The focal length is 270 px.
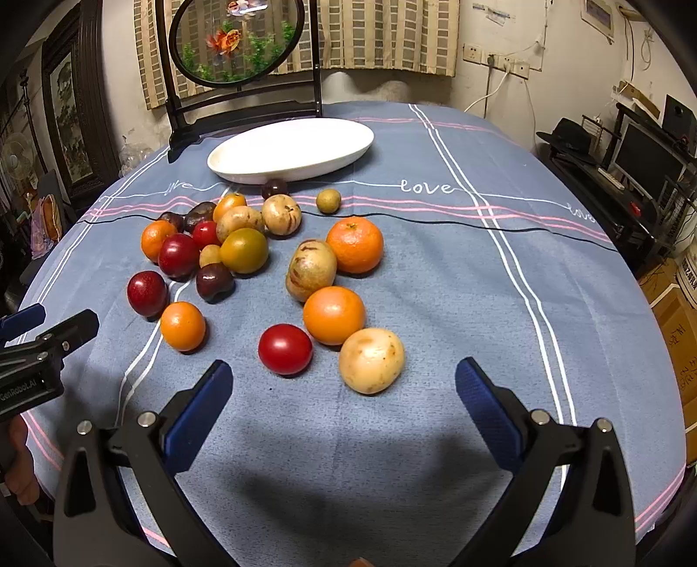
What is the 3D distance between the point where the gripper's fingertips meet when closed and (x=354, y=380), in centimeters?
1.9

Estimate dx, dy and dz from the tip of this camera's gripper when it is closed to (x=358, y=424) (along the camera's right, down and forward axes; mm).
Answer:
(7, 43, 9)

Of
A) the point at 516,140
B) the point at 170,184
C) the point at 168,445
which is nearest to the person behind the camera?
the point at 168,445

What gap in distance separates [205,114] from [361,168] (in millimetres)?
1198

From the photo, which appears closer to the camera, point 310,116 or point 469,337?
point 469,337

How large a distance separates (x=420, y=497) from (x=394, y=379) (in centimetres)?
7.3

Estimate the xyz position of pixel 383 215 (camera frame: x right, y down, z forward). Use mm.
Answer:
(39, -71, 265)

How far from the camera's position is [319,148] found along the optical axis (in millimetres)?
394

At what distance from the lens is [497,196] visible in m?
0.286

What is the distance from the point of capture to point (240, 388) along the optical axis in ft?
0.501

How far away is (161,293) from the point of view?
0.622 ft

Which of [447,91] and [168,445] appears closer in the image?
[168,445]

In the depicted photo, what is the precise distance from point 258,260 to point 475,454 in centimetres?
21.1

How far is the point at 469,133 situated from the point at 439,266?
0.400 m

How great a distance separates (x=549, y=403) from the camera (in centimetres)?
12.8

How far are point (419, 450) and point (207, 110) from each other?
1479mm

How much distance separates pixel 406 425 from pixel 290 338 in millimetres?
85

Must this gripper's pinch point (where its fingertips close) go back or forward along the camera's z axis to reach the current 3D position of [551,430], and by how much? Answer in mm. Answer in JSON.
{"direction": "back", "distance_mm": 77}

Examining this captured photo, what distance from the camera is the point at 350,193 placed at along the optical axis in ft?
0.984

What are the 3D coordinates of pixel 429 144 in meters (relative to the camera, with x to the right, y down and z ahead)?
(0.143, -0.240, 0.395)

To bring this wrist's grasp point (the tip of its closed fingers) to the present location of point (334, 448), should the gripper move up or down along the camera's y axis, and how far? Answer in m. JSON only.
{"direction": "down", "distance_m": 0.055}

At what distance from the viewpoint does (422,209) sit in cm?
27.3

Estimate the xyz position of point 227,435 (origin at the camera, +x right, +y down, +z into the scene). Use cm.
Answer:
(-7.1, 9.1, 13.2)

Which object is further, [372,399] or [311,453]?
[372,399]

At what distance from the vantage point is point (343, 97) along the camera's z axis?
978 millimetres

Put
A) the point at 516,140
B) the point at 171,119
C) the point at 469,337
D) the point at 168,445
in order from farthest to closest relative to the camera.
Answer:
the point at 516,140, the point at 171,119, the point at 469,337, the point at 168,445

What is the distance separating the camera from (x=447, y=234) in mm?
244
